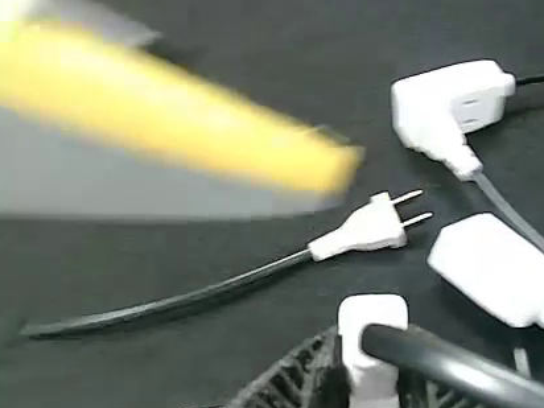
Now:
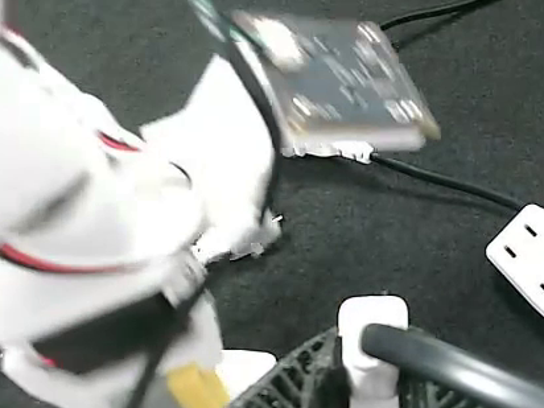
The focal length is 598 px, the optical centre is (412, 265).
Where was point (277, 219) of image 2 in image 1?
[425, 216]
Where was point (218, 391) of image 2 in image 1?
hidden
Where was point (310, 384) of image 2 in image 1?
on the gripper
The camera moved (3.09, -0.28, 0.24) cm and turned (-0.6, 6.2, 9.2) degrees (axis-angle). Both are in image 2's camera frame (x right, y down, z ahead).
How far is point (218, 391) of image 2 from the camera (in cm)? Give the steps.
In image 1: hidden, so can't triangulate
Estimated depth: about 17.7 cm
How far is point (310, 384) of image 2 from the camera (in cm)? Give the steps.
In image 1: it moves with the camera, so can't triangulate
Estimated depth: about 11.1 cm
